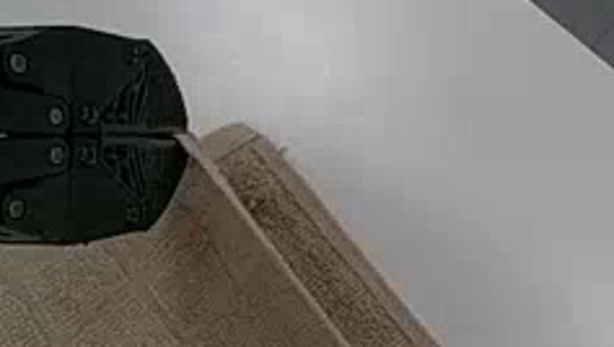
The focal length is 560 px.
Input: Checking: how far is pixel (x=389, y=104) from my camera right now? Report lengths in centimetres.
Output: Depth: 28.4 cm.
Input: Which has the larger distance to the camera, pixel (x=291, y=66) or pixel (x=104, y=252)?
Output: Pixel (x=291, y=66) is farther.
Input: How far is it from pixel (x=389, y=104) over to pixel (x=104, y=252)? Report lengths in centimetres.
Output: Close to 14.7 cm.
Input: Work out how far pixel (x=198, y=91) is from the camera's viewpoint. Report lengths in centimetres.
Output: Roughly 26.9 cm from the viewpoint.
